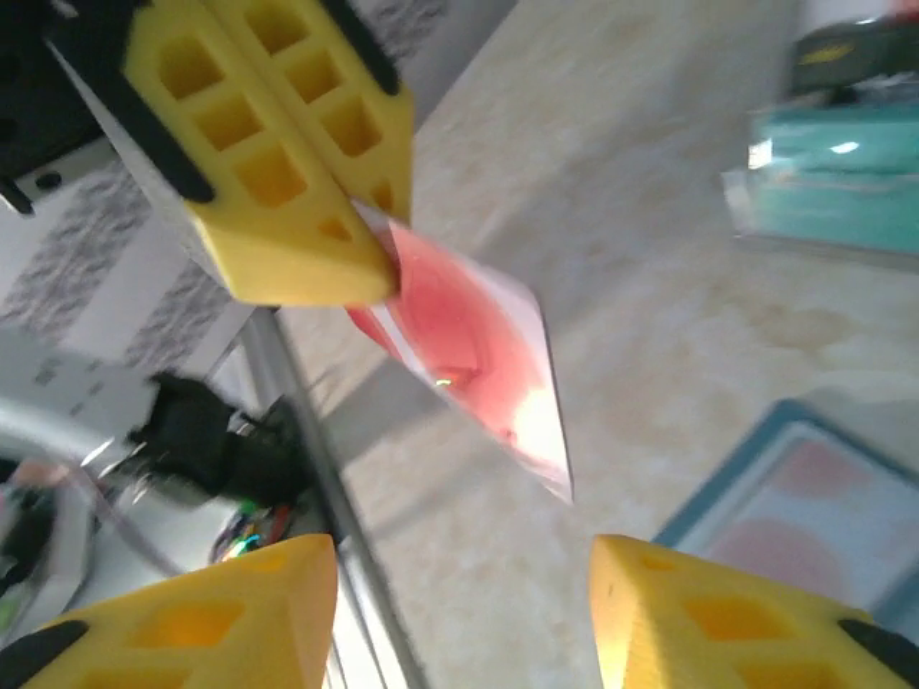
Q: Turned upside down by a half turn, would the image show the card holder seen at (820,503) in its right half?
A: No.
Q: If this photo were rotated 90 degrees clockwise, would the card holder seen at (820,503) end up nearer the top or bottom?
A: Bottom.
